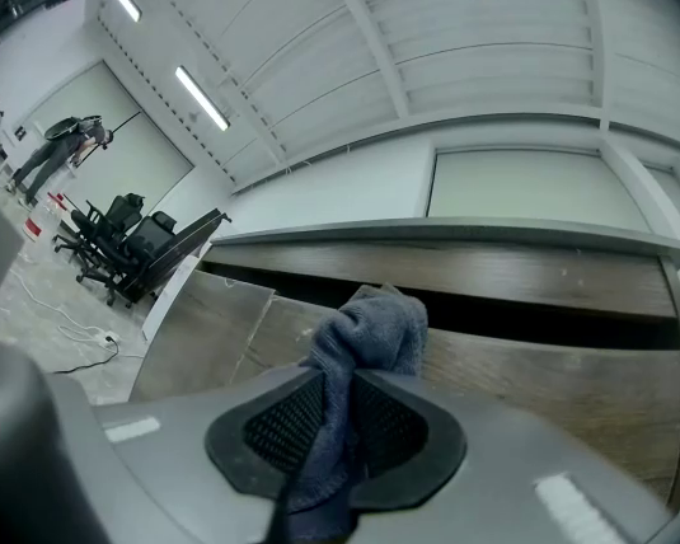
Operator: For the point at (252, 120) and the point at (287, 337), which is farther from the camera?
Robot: the point at (252, 120)
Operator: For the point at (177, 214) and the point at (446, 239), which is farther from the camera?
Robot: the point at (177, 214)
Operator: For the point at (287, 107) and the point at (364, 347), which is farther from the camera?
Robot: the point at (287, 107)
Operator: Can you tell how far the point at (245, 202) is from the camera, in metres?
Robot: approx. 2.76 m
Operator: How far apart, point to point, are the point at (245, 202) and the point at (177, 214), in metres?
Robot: approx. 1.41 m
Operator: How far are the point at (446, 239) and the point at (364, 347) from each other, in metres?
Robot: approx. 0.11 m
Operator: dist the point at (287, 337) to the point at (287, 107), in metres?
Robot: approx. 2.76 m
